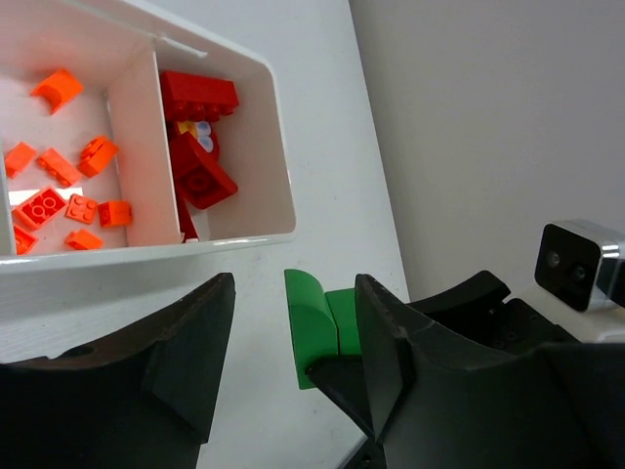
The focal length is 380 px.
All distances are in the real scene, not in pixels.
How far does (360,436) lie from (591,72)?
572 millimetres

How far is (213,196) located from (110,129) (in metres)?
0.086

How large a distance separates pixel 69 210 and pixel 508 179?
58.1 cm

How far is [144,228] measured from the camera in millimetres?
256

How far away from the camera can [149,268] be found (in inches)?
11.37

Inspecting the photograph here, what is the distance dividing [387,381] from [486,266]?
0.595m

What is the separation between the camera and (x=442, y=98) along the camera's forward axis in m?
0.632

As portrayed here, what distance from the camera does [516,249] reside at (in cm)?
59.8

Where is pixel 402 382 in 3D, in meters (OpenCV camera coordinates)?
(0.018, 0.030, 0.079)

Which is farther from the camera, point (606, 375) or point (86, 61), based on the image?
point (86, 61)

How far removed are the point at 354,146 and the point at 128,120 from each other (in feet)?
1.266

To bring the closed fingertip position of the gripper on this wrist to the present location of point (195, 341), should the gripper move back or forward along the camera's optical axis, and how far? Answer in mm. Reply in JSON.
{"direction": "back", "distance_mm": 51}

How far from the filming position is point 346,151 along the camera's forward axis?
56.3 cm

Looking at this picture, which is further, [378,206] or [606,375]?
[378,206]

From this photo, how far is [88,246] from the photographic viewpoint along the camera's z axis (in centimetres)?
24.4

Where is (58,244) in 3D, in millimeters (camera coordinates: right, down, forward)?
(-160, 3, 236)

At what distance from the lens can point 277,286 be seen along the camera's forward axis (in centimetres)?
40.0

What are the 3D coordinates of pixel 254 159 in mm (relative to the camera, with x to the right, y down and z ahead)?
(-48, -64, 305)

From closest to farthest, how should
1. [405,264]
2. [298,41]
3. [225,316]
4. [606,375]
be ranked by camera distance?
[606,375]
[225,316]
[298,41]
[405,264]

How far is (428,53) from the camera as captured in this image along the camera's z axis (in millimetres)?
636

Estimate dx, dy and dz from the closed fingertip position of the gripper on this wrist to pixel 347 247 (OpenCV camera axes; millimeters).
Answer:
(51, -6, 375)

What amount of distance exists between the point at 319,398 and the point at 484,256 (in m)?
0.372

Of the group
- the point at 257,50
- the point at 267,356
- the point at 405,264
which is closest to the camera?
the point at 267,356

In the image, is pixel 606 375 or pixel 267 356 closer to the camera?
pixel 606 375

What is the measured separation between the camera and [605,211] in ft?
1.720

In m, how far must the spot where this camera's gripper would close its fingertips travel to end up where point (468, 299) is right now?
0.118

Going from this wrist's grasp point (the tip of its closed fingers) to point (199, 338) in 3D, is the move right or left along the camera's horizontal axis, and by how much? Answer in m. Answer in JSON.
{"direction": "left", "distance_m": 0.025}
